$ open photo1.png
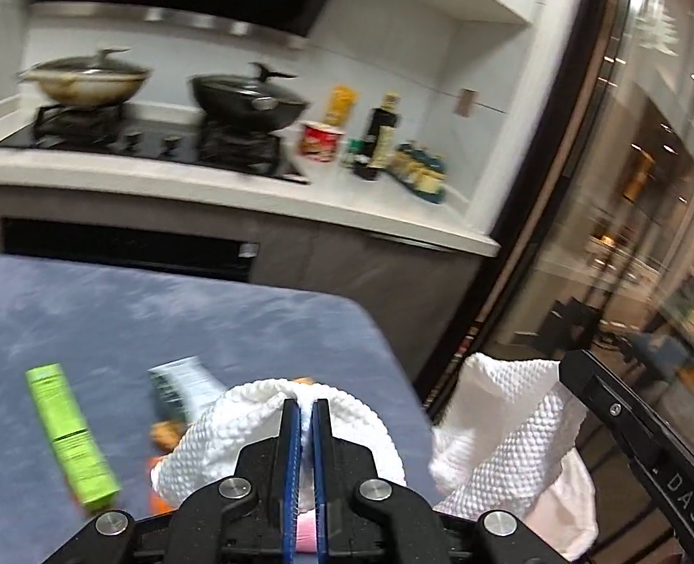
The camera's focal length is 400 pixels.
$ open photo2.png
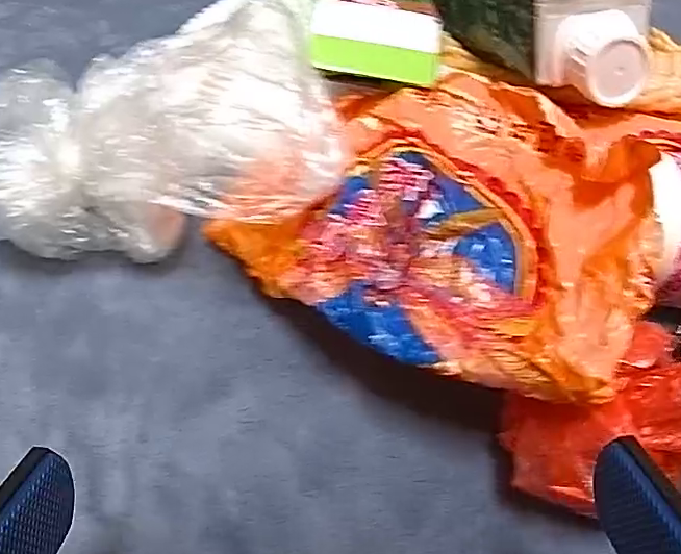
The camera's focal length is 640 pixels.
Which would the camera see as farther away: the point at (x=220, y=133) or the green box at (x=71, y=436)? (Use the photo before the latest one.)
the point at (x=220, y=133)
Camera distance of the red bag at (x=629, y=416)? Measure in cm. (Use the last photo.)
15.0 centimeters
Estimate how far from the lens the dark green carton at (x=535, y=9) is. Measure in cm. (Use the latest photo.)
18.5 centimeters
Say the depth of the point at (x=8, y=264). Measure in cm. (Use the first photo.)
41.2 centimeters
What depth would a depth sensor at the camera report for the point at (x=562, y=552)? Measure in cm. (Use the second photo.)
16.2 centimeters
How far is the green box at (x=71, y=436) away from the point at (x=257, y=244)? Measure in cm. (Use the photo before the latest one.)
64.2 centimeters
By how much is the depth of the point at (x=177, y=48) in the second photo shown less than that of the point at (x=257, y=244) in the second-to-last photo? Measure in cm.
67.1 centimeters
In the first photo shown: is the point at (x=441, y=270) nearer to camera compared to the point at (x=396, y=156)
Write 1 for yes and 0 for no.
1
